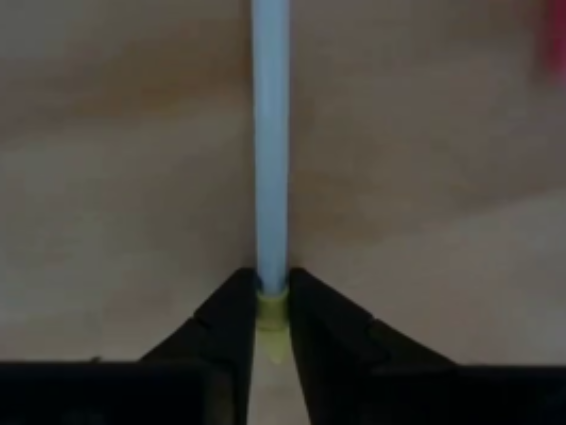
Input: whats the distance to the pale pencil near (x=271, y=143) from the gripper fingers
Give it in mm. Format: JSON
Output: {"result_mm": 41}
